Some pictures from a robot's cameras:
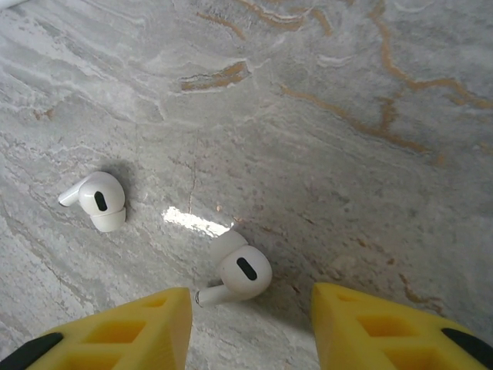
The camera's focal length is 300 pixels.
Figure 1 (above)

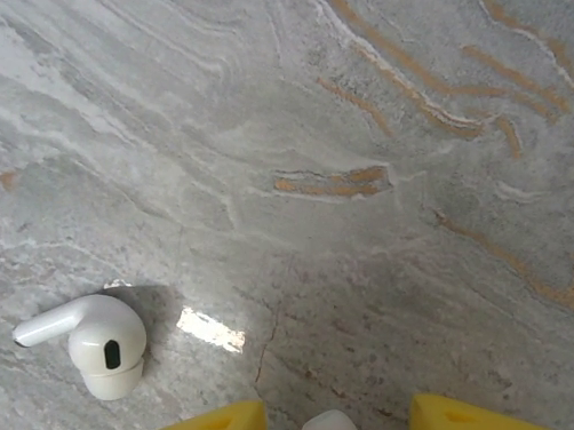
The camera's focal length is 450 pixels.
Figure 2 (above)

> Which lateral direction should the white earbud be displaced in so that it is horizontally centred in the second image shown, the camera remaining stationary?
right
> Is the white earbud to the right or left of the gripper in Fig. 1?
left
